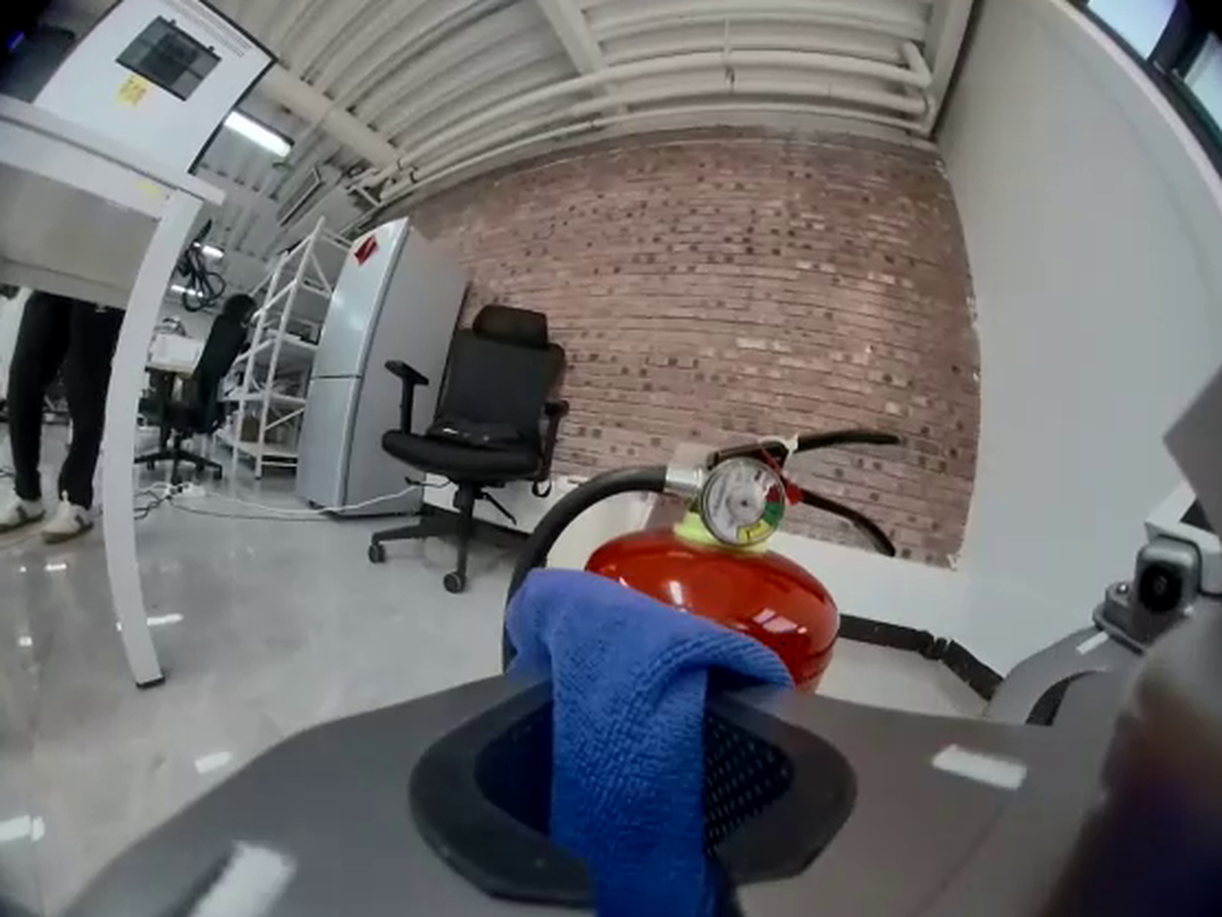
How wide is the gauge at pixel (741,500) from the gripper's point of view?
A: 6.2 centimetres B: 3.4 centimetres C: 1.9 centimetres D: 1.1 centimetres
B
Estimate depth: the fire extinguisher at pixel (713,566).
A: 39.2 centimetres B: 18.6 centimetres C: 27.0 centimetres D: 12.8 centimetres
D
